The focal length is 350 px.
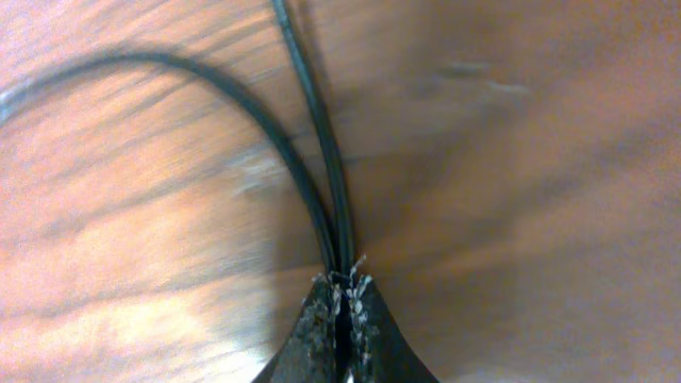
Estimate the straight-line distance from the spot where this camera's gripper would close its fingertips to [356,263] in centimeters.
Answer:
1.6

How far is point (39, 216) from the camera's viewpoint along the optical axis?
0.118m

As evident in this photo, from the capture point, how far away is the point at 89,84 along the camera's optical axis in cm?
11.4

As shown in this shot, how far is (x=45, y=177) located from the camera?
117mm

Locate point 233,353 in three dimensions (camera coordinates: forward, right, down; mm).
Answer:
(107, -32, 51)

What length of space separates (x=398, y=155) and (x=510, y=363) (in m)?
0.065

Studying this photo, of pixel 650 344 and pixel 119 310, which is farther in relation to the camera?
pixel 119 310

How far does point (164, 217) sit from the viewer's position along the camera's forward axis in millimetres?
110

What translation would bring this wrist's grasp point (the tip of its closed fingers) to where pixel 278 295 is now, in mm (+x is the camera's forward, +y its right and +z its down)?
(10, -18, -3)

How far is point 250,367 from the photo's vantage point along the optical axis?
107 mm

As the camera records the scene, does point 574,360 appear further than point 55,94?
No

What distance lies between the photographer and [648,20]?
88 mm

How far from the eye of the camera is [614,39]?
0.292 feet

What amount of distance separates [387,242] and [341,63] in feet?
0.176

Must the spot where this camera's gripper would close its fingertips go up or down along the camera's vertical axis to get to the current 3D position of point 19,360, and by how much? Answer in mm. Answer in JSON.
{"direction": "down", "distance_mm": 25}

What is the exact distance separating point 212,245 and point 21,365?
84 mm

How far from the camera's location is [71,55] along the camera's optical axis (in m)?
0.115

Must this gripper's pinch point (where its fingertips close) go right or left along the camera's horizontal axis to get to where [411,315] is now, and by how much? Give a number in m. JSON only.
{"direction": "right", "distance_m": 0.021}

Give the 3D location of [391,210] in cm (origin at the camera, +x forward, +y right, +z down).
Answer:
(9.9, 1.5, 0.6)

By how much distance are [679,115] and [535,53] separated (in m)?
0.038

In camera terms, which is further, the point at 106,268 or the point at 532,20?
the point at 106,268

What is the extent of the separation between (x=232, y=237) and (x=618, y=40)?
0.120 metres

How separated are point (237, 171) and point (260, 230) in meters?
0.019

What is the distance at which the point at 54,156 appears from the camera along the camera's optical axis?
11.6 cm

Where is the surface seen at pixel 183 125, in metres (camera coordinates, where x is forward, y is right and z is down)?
(0.109, -0.049, -0.021)
